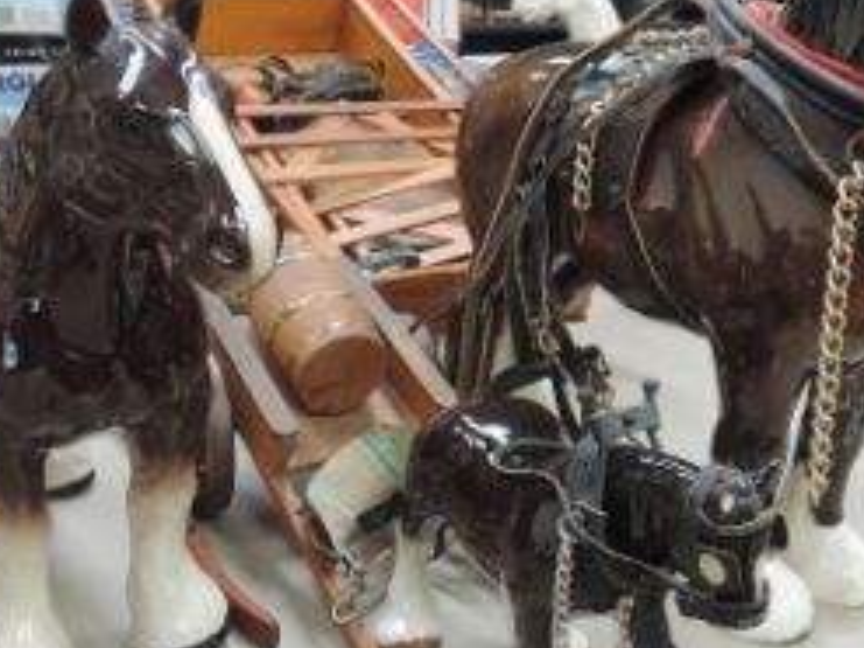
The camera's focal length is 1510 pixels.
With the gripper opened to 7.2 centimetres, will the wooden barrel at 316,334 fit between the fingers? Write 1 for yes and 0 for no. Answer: 1
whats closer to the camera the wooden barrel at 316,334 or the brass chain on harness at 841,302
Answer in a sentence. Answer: Between the brass chain on harness at 841,302 and the wooden barrel at 316,334, the nearer to the camera turns out to be the brass chain on harness.
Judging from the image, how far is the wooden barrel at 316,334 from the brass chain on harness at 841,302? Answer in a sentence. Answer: In the real scene, the wooden barrel at 316,334 and the brass chain on harness at 841,302 are separated by 21.0 centimetres, point to point.
